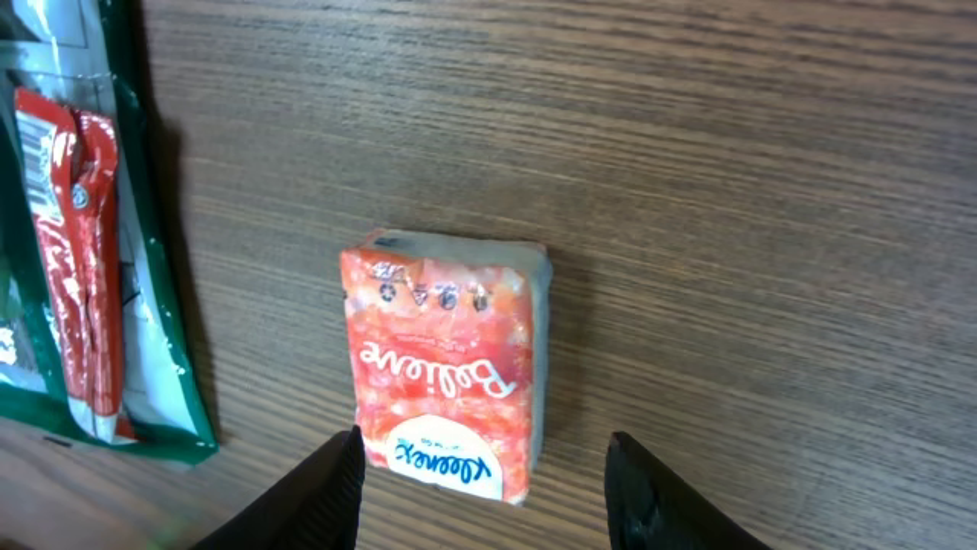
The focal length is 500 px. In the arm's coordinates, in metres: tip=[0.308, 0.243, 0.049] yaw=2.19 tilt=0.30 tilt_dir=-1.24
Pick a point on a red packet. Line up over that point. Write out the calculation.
Red packet: pixel (446, 292)
Spot straight below the gripper: (521, 369)
Gap right in the picture ~ -0.019 m
Gap up in the picture ~ 0.018 m
Picture right, in the arm's axes = (cos(yaw), sin(yaw)) = (cos(2.19), sin(2.19)) = (-0.580, 0.814)
Picture up, in the arm's axes = (-sin(yaw), cos(yaw)) = (-0.814, -0.580)
Move = gap right * picture right + gap up * picture up = -0.019 * (-0.580, 0.814) + 0.018 * (-0.814, -0.580) = (-0.004, -0.026) m
New position = tip + move = (0.308, 0.243) + (-0.004, -0.026) = (0.304, 0.217) m
Distance to move = sqrt((-0.004)**2 + (-0.026)**2) = 0.026 m
Lined up to begin with (within 0.02 m)? 0.026 >= 0.02, so no
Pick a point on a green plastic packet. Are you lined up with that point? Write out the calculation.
Green plastic packet: pixel (66, 37)
Spot straight below the gripper: (521, 369)
Gap right in the picture ~ -0.148 m
Gap up in the picture ~ 0.081 m
Picture right, in the arm's axes = (cos(yaw), sin(yaw)) = (cos(2.19), sin(2.19)) = (-0.580, 0.814)
Picture up, in the arm's axes = (-sin(yaw), cos(yaw)) = (-0.814, -0.580)
Move = gap right * picture right + gap up * picture up = -0.148 * (-0.580, 0.814) + 0.081 * (-0.814, -0.580) = (0.020, -0.167) m
New position = tip + move = (0.308, 0.243) + (0.020, -0.167) = (0.328, 0.076) m
Distance to move = sqrt(0.020**2 + (-0.167)**2) = 0.168 m
Lined up (within 0.02 m)? 0.168 >= 0.02, so no
